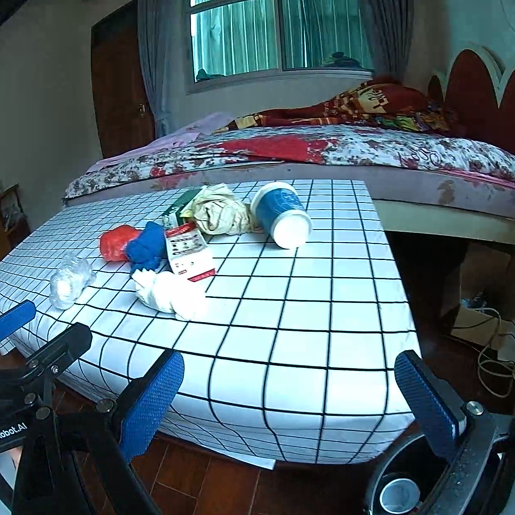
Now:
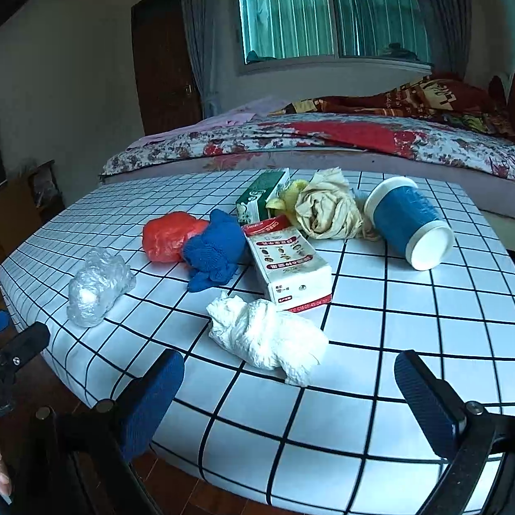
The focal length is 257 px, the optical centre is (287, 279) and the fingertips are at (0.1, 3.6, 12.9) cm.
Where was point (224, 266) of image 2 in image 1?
[151, 258]
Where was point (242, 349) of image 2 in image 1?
[153, 302]
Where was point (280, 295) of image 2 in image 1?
[178, 269]
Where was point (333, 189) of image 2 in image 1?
[221, 198]
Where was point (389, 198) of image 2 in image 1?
[264, 199]
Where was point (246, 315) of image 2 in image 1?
[154, 280]
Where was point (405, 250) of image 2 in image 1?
[271, 235]
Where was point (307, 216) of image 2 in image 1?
[204, 220]
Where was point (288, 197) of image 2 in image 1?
[193, 208]
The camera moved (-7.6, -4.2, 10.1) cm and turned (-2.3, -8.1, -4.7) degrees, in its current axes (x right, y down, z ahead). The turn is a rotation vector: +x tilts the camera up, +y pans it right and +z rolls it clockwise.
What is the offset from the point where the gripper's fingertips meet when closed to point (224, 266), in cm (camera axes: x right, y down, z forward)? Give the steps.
Same point in image 1: (151, 258)
Lens distortion: too large to triangulate
Depth by eye ≈ 22.4 cm
Right of the camera = (x - centre x) · depth / focal length = (224 - 287) · 22.4 / 257 = -5.5 cm
Down from the camera = (y - centre y) · depth / focal length = (266 - 279) · 22.4 / 257 = -1.1 cm
From the fingertips = (right, down, depth) - fingertips = (-5.5, -1.1, 22.4) - (0.1, 3.6, 12.9) = (-5.6, -4.7, 9.5) cm
Between the fingers? no
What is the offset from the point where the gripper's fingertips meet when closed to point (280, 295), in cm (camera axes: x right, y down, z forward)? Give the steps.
Same point in image 1: (178, 269)
Lens distortion: too large to triangulate
Depth by eye ≈ 18.2 cm
Right of the camera = (x - centre x) · depth / focal length = (280 - 287) · 18.2 / 257 = -0.5 cm
Down from the camera = (y - centre y) · depth / focal length = (295 - 279) · 18.2 / 257 = 1.1 cm
From the fingertips = (right, down, depth) - fingertips = (-0.5, 1.1, 18.2) - (0.1, 3.6, 12.9) = (-0.6, -2.5, 5.3) cm
Between the fingers? no
